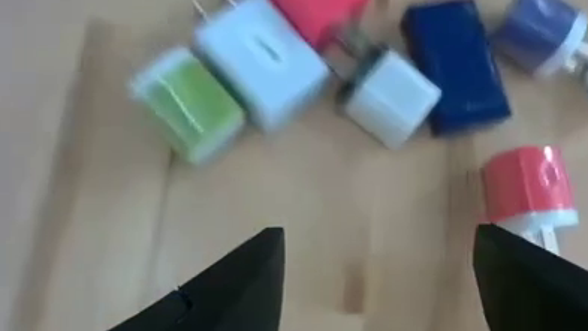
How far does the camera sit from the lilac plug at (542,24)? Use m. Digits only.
0.209

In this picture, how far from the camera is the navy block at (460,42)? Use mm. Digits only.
215

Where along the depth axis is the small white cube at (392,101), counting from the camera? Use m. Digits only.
0.193

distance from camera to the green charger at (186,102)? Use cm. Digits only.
18.6

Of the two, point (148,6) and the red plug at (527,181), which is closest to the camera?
red plug at (527,181)

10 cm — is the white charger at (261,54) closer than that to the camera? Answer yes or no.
No

